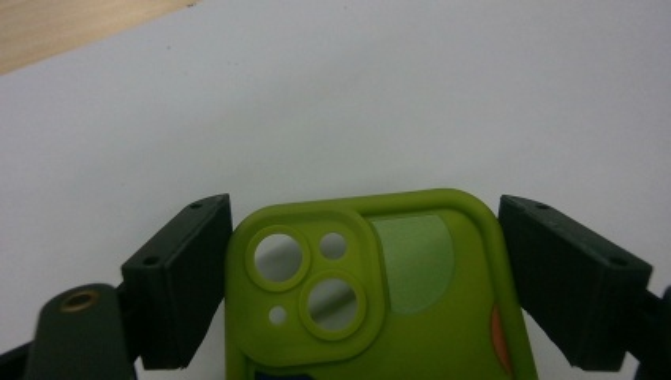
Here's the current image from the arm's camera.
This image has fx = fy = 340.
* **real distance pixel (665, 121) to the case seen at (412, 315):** 15.7 centimeters
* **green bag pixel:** green bag not found
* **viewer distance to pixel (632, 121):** 15.1 centimeters
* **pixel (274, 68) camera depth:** 16.0 centimeters
